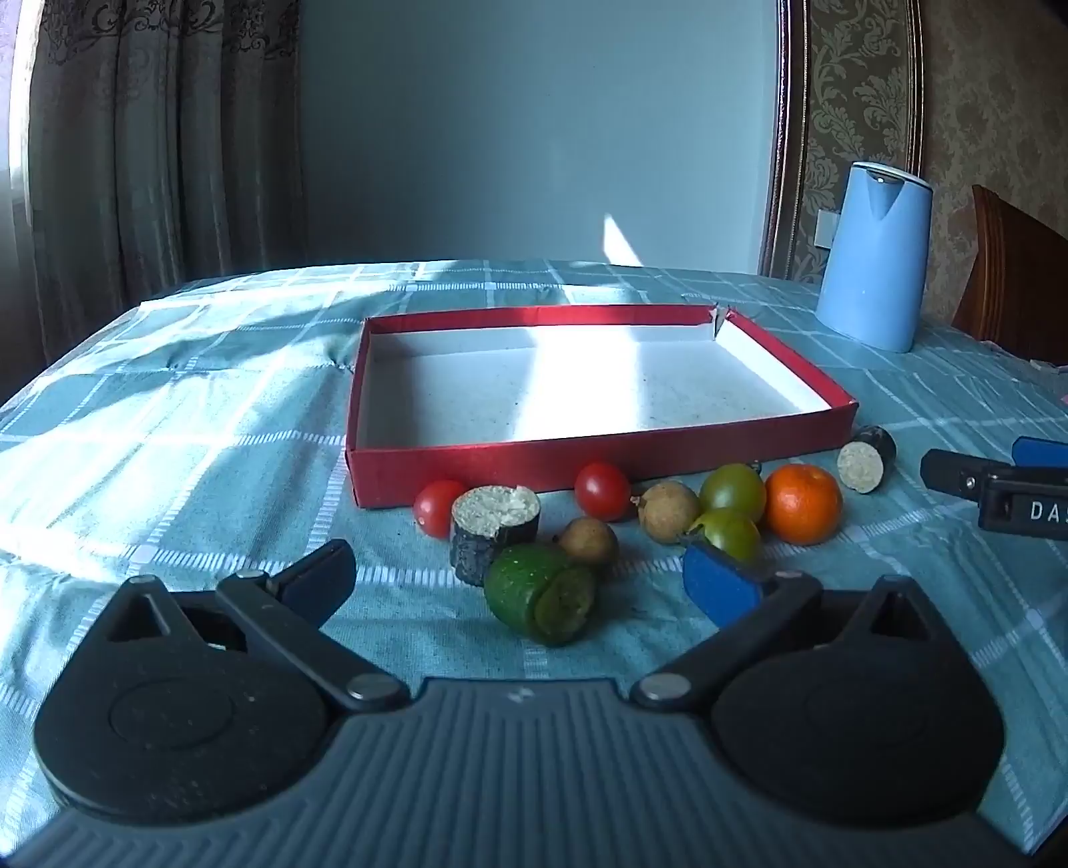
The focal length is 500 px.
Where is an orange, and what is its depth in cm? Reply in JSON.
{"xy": [802, 513], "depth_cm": 20.4}
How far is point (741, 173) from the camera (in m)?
0.99
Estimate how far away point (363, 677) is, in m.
0.06
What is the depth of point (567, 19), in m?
0.90
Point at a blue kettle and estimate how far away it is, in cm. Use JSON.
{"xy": [876, 266], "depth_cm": 46.9}
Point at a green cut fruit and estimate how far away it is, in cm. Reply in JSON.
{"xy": [543, 595], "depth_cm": 15.4}
